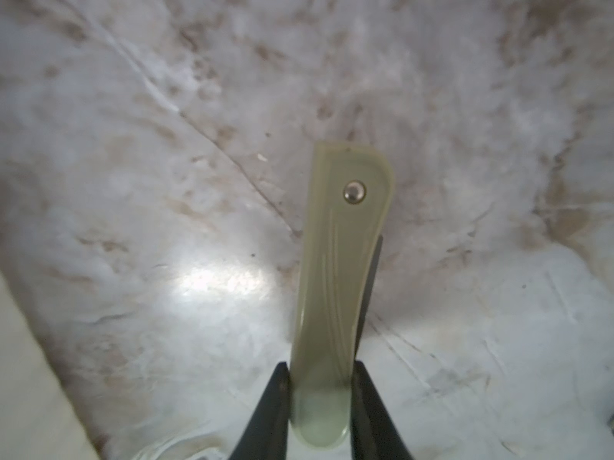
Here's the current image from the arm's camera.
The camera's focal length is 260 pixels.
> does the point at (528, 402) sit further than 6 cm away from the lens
Yes.
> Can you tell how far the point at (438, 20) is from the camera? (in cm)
Somewhere near 6.5 cm.
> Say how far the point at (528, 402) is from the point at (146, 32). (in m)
It comes to 0.198 m.
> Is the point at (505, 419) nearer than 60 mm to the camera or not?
No.
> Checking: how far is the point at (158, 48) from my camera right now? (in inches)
2.8 in or so.
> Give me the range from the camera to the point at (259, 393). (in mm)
Its depth is about 119 mm.
